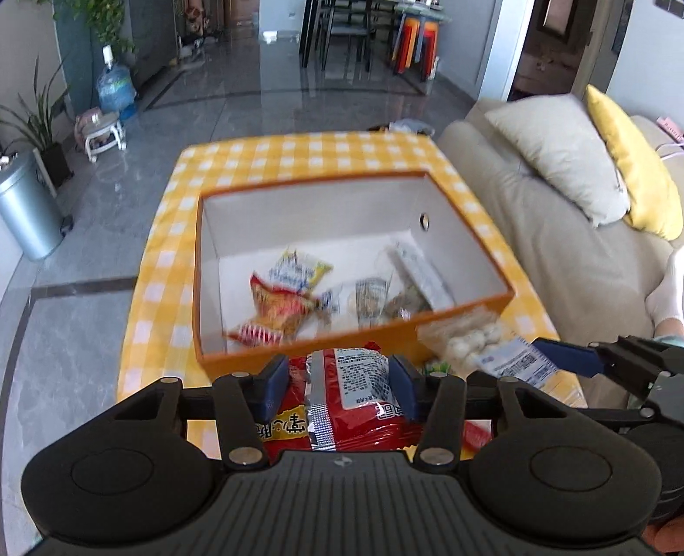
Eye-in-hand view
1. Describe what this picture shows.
A black gripper with blue fingertips holds a red packet in front of an open box of packaged items on a yellow checkered tablecloth, in a room with a sofa and a grey tiled floor.
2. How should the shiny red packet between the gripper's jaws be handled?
Hold it gently but securely, so the soft packaging doesn't burst and its contents aren't crushed.
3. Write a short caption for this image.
A gripper handles packaged goods beside an open box on a checkered tablecloth.
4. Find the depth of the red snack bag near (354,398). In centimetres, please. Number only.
12.6
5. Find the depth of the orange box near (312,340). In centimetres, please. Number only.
23.4
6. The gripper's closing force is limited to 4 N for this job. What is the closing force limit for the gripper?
The closing force limit is 4 N.
